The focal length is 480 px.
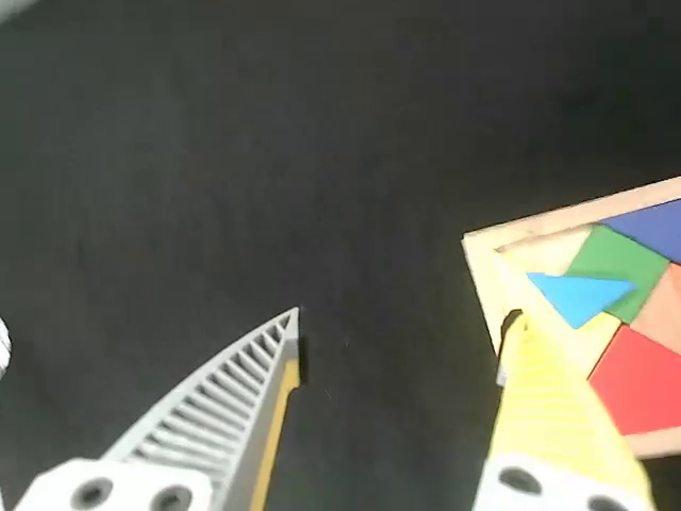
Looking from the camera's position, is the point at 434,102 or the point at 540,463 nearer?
the point at 540,463

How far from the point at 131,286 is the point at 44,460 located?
0.388ft

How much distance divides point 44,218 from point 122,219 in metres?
0.057

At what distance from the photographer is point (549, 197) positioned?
0.244m

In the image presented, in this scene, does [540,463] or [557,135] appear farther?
[557,135]

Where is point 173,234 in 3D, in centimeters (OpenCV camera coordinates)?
(-9.2, -0.8, 28.7)

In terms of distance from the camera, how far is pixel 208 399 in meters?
0.095

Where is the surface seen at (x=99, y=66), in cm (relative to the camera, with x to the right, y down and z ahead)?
(-14.7, -11.7, 31.1)

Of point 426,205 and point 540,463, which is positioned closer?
point 540,463

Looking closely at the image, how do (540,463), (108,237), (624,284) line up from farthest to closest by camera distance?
(108,237) → (624,284) → (540,463)

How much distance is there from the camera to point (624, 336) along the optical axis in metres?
0.228

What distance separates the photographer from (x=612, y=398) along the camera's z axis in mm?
227

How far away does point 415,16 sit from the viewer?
0.268m

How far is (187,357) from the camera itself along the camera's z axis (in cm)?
27.7

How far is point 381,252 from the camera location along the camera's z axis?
10.22 inches

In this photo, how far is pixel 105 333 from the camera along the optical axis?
29.1 cm

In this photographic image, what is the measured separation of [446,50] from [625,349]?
0.575 ft

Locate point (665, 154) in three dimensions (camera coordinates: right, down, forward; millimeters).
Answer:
(163, -46, 235)

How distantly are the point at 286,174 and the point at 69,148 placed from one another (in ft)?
0.483

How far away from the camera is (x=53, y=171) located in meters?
0.312

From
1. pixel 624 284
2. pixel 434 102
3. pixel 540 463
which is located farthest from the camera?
pixel 434 102

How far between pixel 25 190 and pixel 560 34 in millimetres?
331

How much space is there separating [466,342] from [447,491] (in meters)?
0.074
